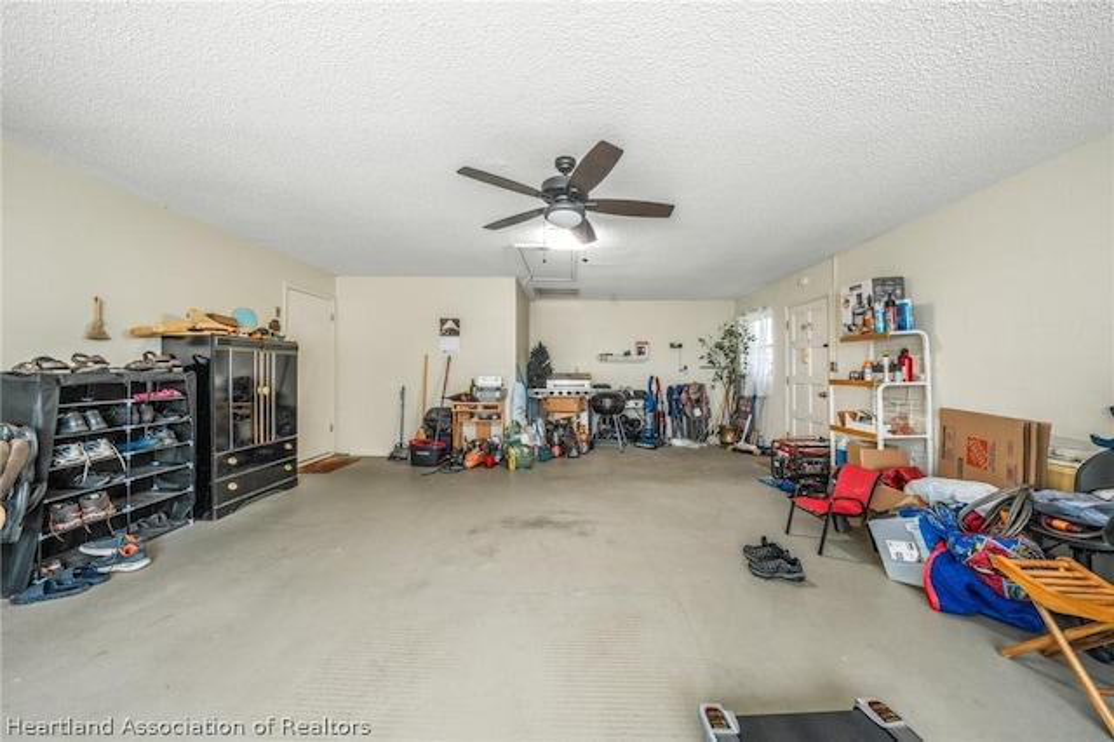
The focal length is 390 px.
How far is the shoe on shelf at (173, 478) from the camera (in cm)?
320.7
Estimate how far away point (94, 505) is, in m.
2.572
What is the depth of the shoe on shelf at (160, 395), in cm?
303.9
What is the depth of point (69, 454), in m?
2.451
